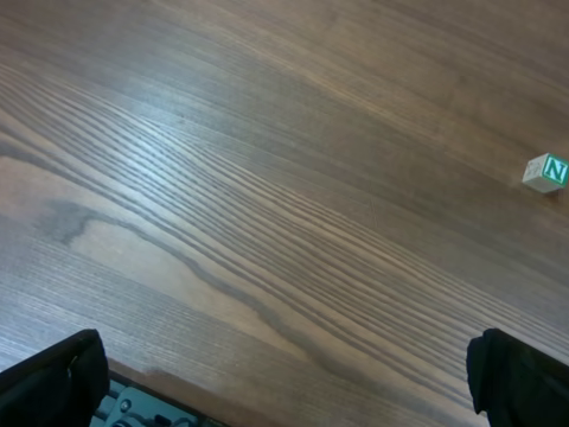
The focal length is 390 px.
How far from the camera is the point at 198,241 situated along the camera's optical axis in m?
0.394

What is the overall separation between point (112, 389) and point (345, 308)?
231mm

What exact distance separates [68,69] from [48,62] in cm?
2.3

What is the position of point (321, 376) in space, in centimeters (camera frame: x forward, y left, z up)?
(37.9, -3.7, -16.1)

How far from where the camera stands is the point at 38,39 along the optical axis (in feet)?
1.378

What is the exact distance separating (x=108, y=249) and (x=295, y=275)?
0.621ft

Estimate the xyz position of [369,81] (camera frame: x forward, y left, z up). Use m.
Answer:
(0.440, -0.098, 0.152)

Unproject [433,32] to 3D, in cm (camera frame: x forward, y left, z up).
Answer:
(45.8, -18.0, 21.9)

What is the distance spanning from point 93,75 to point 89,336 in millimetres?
405

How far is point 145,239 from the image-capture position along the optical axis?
15.40 inches

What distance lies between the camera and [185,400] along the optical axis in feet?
1.206

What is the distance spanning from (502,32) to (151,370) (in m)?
0.554

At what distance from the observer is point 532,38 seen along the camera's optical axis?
0.467 meters

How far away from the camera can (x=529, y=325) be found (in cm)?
40.2

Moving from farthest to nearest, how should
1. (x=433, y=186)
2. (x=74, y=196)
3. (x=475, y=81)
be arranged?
(x=475, y=81) > (x=433, y=186) > (x=74, y=196)

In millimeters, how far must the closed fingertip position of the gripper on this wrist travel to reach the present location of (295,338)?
303

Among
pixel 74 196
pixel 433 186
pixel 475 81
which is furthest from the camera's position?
pixel 475 81

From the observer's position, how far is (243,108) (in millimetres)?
423

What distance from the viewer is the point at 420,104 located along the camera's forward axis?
0.440m

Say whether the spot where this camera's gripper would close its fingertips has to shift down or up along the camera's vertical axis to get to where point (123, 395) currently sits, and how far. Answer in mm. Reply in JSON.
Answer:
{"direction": "down", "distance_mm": 126}

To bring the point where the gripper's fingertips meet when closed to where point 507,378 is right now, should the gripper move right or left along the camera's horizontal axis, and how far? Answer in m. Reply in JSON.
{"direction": "right", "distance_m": 0.048}

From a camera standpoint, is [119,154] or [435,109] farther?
[435,109]

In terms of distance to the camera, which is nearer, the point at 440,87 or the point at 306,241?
the point at 306,241

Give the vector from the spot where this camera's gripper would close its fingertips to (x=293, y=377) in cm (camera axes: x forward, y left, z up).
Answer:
(28.2, -0.8, -12.7)

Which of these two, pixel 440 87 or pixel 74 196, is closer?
pixel 74 196

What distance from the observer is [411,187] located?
42.1 cm

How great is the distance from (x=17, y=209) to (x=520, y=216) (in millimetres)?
534
